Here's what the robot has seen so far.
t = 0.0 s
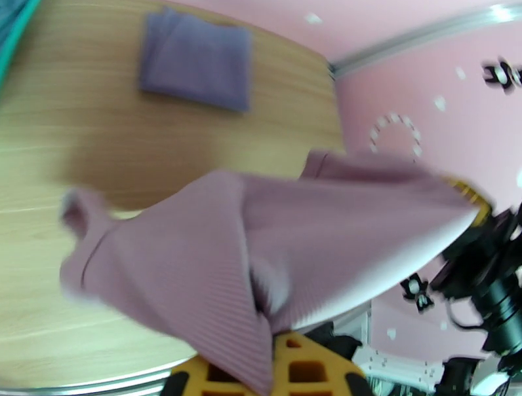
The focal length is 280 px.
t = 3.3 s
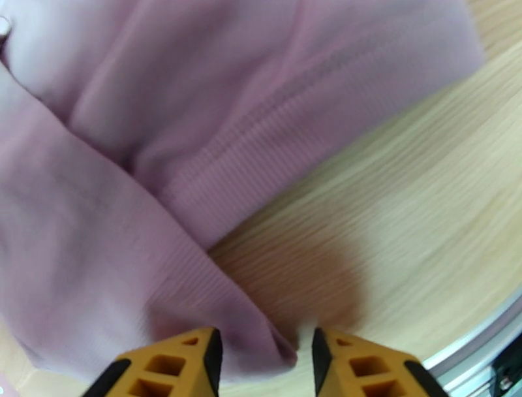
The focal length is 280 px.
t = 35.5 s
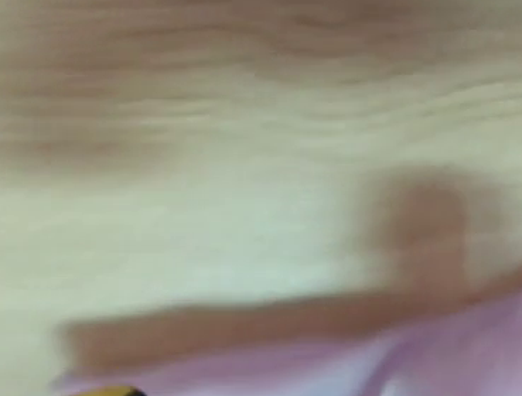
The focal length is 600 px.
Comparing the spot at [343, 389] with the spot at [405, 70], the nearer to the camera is the spot at [405, 70].
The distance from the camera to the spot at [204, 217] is 14 cm.
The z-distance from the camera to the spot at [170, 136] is 13 cm.
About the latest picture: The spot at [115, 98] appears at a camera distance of 13 cm.
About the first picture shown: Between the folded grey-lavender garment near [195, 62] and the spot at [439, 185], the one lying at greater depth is the folded grey-lavender garment near [195, 62].
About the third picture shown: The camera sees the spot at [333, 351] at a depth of 15 cm.
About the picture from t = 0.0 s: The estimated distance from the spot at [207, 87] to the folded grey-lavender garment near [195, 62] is 6 cm.
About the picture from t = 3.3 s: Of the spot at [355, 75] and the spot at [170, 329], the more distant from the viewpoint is the spot at [170, 329].
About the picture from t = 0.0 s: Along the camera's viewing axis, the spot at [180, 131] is 45 cm out.
